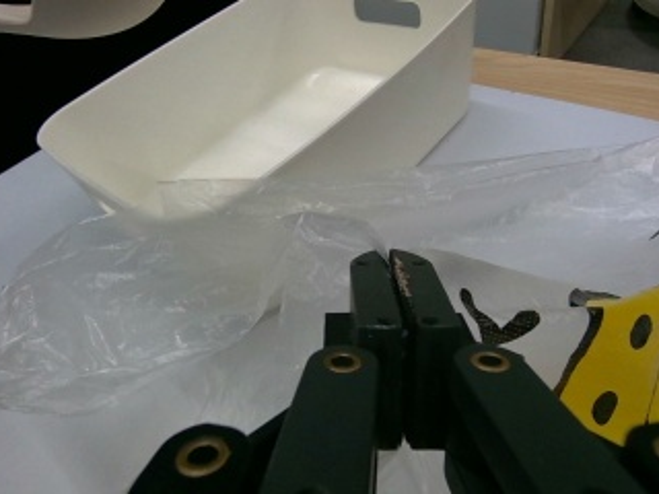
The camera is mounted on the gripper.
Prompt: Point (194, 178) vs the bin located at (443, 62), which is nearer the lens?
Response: the bin located at (443, 62)

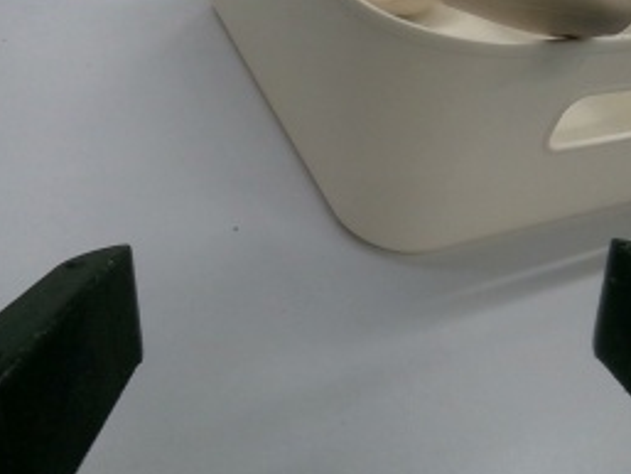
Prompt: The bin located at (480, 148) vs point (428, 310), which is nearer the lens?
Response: the bin located at (480, 148)

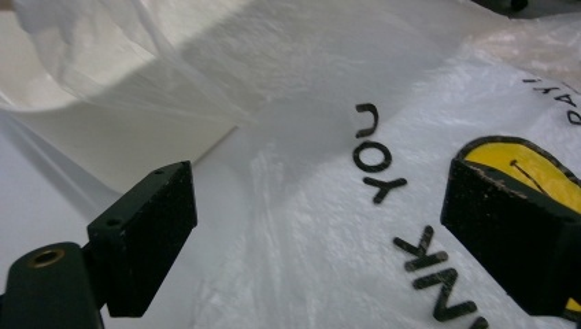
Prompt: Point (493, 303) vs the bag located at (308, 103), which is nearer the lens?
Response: point (493, 303)

